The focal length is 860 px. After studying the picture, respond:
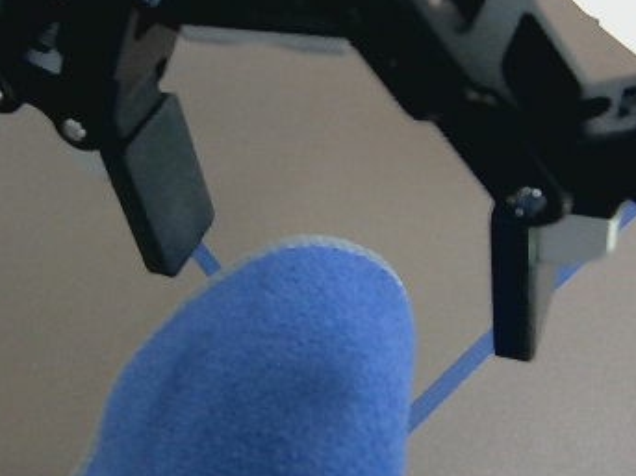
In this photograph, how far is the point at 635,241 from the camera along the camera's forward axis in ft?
1.867

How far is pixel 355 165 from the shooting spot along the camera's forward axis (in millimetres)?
512

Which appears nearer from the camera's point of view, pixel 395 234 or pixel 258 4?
pixel 258 4

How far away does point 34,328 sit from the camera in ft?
1.291

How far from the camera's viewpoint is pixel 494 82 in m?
0.115

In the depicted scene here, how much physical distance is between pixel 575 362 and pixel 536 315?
0.373m

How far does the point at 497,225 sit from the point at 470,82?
0.028 meters

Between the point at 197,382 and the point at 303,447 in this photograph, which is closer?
the point at 303,447

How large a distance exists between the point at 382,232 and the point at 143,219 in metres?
0.342

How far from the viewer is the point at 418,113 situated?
120 millimetres

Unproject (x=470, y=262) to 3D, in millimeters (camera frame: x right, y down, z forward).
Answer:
(89, 14, 509)

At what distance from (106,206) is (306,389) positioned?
27.6 cm

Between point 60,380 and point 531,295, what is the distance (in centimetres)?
29.1

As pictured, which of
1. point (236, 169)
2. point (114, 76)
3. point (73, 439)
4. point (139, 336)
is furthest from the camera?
point (236, 169)

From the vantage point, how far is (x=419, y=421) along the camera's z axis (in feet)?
1.462

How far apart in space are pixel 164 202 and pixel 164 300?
0.267m

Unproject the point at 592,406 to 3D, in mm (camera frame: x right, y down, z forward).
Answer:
(152, 93, 491)

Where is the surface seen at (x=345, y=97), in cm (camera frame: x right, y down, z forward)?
(1.8, -8.9, 53.7)

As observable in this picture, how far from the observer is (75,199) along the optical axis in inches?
17.03

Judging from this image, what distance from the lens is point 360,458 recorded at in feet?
0.593

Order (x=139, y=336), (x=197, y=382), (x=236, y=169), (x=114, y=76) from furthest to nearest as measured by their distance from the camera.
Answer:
(x=236, y=169), (x=139, y=336), (x=197, y=382), (x=114, y=76)

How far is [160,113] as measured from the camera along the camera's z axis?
152 millimetres

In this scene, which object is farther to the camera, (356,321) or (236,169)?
(236,169)
